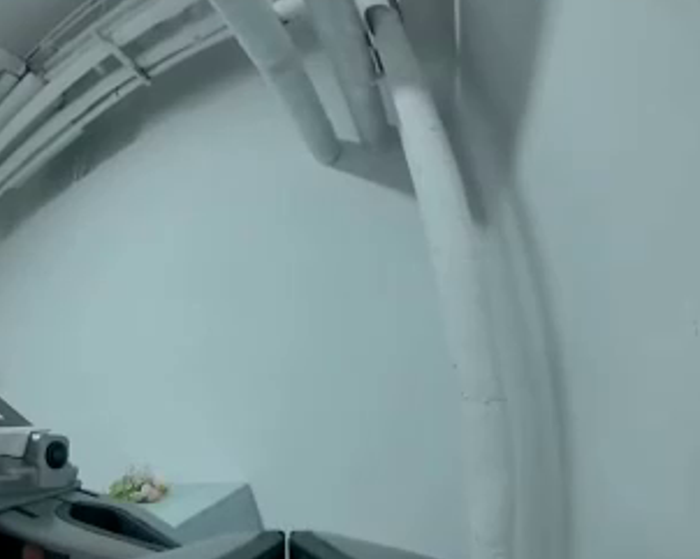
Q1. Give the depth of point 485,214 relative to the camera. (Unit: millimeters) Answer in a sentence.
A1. Point 485,214 sits 1214 millimeters from the camera.

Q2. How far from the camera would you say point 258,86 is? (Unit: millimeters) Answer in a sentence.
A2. Along the camera's viewing axis, point 258,86 is 1713 millimeters out.

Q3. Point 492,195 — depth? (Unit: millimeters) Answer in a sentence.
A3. Seen from the camera, point 492,195 lies at a depth of 1090 millimeters.

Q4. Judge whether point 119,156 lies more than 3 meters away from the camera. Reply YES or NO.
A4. NO.

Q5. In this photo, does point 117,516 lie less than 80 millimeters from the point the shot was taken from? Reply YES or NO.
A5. NO.

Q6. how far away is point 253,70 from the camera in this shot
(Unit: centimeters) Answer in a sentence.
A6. The distance from the camera to point 253,70 is 175.7 centimeters.

